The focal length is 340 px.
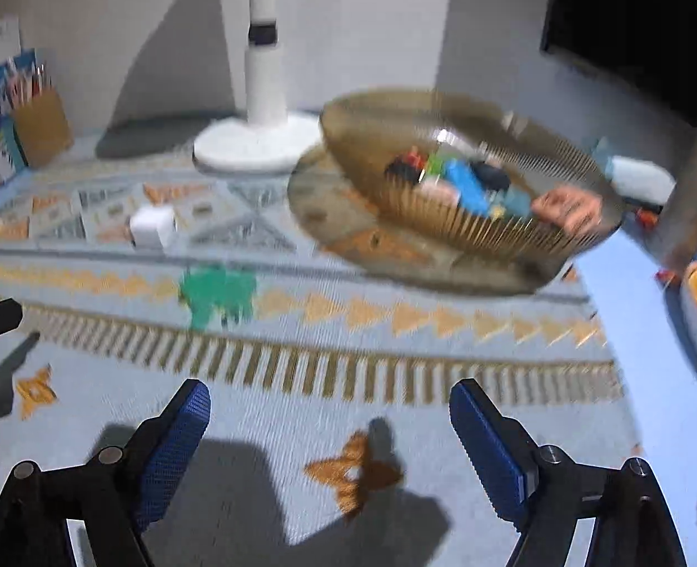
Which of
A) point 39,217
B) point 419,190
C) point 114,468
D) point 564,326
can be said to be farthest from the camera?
point 39,217

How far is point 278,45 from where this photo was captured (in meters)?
0.308

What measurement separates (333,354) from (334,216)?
0.128 meters

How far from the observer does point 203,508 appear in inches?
4.64

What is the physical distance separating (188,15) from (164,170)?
0.235m

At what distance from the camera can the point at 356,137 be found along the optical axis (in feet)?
0.999

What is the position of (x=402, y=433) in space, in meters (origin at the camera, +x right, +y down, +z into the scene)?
(0.027, 0.072, 0.153)

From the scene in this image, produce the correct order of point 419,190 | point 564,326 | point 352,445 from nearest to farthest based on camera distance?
point 352,445 < point 419,190 < point 564,326

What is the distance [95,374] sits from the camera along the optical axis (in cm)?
15.5

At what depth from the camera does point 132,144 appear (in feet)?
1.262

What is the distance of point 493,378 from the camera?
0.176 meters

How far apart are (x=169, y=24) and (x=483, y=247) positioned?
1.581 ft

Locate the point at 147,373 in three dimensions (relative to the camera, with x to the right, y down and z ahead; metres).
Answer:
(-0.110, 0.049, 0.162)

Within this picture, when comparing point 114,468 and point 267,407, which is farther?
point 267,407

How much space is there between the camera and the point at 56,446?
119mm

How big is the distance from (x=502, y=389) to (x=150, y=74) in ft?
1.842

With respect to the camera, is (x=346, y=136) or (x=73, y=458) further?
(x=346, y=136)

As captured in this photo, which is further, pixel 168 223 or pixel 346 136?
pixel 346 136

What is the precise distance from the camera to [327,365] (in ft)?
0.582

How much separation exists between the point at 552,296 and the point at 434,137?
194 mm

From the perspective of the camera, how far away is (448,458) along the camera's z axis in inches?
5.66

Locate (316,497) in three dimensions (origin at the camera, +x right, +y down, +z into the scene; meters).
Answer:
(-0.013, 0.093, 0.128)

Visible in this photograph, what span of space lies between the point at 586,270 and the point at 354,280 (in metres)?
0.211
